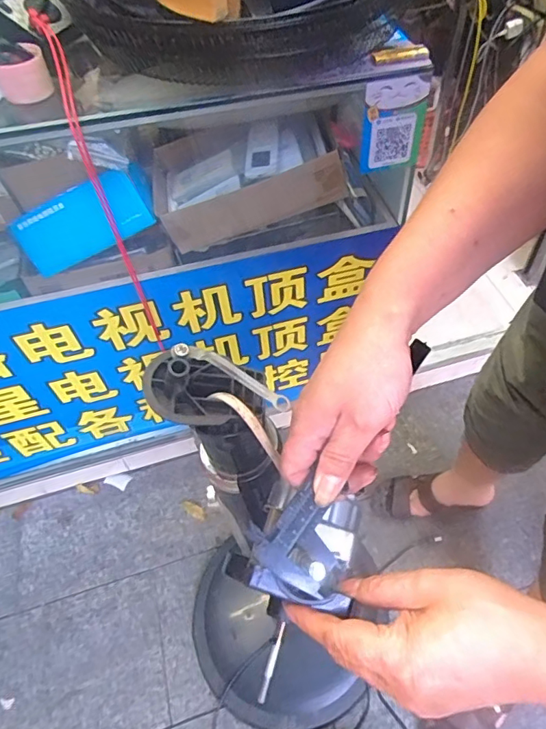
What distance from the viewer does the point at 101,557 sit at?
1308 mm

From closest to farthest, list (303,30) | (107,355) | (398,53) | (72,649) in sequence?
(303,30), (398,53), (107,355), (72,649)

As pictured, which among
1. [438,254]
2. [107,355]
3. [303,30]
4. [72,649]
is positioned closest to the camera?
[438,254]

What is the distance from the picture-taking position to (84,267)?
85.0cm

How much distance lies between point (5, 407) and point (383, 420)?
973 millimetres

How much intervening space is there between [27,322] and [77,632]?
758 millimetres

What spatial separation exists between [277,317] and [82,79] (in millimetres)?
581

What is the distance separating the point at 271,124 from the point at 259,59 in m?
0.26

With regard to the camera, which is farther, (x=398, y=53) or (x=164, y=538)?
(x=164, y=538)

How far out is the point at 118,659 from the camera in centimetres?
116.7

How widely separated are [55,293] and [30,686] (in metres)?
0.88

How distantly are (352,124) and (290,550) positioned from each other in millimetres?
1000

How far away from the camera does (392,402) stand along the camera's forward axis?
12.97 inches

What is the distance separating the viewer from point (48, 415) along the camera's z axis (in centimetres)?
113.8

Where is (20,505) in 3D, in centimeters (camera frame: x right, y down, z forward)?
(-68.5, 37.7, 143.4)

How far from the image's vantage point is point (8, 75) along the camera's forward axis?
0.64m

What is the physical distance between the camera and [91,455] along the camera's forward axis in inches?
52.00

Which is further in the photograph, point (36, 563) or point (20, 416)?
point (36, 563)

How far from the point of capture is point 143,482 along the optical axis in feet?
4.67

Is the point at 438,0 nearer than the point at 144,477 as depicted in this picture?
No

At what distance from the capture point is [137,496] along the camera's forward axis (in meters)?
1.40

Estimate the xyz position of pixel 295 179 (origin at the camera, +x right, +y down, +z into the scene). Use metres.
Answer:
(0.038, -0.302, 0.781)

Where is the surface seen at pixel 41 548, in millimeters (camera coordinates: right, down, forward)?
(-590, 466, 1353)
